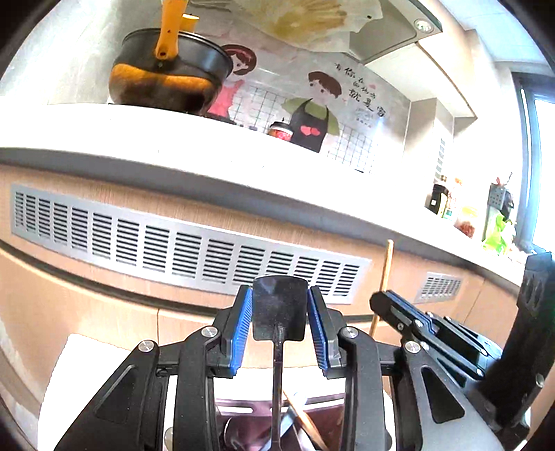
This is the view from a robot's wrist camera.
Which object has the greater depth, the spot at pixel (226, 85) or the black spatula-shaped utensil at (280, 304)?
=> That's the spot at pixel (226, 85).
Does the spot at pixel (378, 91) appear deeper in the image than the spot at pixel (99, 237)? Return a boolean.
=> True
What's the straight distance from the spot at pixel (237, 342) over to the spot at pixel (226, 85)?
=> Around 82.4cm.
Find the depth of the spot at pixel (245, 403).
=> 14.7cm or so.
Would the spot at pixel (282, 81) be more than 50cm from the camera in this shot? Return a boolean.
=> True
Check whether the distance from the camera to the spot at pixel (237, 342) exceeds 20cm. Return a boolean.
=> False
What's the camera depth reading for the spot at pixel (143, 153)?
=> About 15.8cm from the camera.
